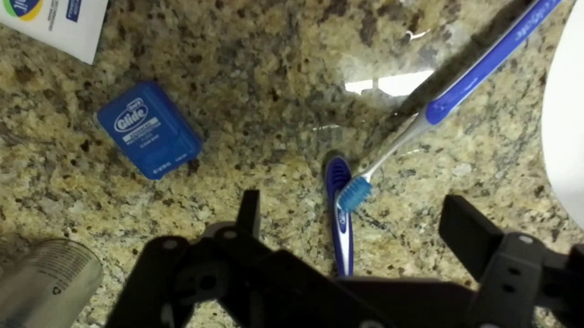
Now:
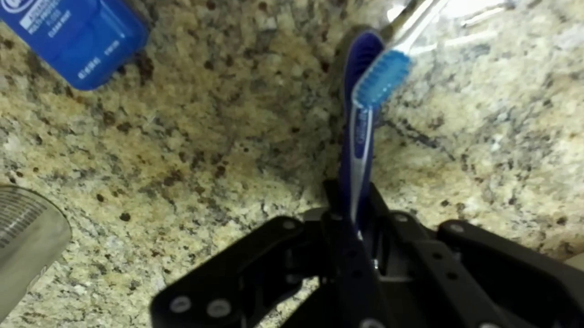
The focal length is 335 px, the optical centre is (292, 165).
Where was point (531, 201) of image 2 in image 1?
[447, 268]
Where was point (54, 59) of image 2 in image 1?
[139, 160]
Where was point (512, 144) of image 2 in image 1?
[432, 230]
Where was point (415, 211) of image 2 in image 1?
[370, 272]
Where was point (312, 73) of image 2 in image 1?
[306, 177]
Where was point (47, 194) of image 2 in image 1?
[92, 246]
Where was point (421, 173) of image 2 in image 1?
[374, 246]
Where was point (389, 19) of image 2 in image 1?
[356, 152]
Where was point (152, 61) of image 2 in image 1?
[199, 161]
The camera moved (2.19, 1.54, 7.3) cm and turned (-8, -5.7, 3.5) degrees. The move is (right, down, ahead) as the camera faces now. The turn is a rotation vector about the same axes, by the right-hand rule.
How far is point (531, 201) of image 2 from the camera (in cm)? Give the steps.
Same point in image 1: (447, 268)
Lens distortion: small
Without the rotation = (447, 268) rotated by (8, 5.7, -3.5) degrees = (489, 212)
Parallax in x = 489 − 531 = -42 px
Pixels from centre = 489 − 292 = 197 px
Depth = (focal length × move right − pixels from centre × move ahead) ÷ parallax = (335 × 2.19 − 197 × 7.3) ÷ (-42) = (733.65 − 1438.1) ÷ (-42) = -704.45 ÷ (-42) = 16.8 cm
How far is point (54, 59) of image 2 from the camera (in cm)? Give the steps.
Same point in image 1: (139, 160)
Lens distortion: small
Without the rotation = (139, 160) rotated by (8, 5.7, -3.5) degrees = (175, 122)
Parallax in x = 175 − 54 = 121 px
Pixels from centre = 175 − 292 = -117 px
Depth = (focal length × move right − pixels from centre × move ahead) ÷ parallax = (335 × 2.19 − (-117) × 7.3) ÷ 121 = (733.65 − (-854.1)) ÷ 121 = 1587.75 ÷ 121 = 13.1 cm
